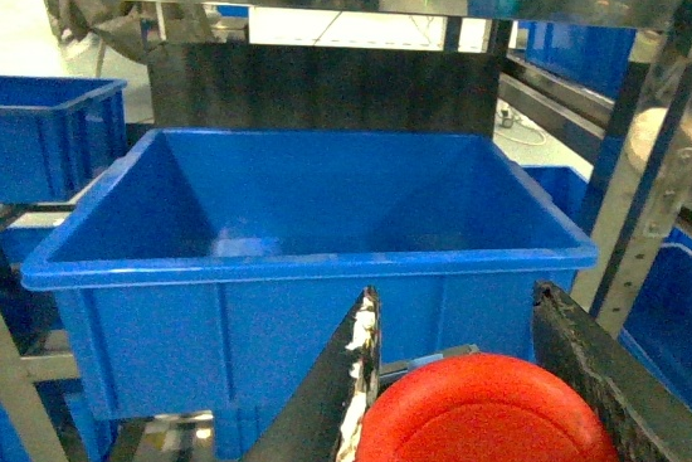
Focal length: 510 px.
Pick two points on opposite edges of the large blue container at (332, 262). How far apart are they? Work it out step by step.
True size: about 45.8 cm
Edges: (24, 280), (594, 248)
Apparent size = sqrt((594 - 24)^2 + (280 - 248)^2) = 571 px
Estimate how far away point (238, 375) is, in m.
0.44
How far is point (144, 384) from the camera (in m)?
0.43
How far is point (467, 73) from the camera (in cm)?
72.8
